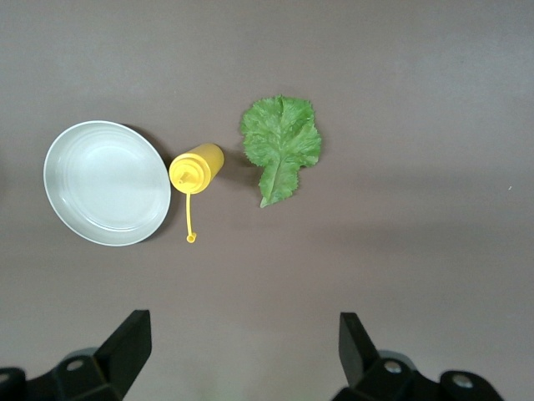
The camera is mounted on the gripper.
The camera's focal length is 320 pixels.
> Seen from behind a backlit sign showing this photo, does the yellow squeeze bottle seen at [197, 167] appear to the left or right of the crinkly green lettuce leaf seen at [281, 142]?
right
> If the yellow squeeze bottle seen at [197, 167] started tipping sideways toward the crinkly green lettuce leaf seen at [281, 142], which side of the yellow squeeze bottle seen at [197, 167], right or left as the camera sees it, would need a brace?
right
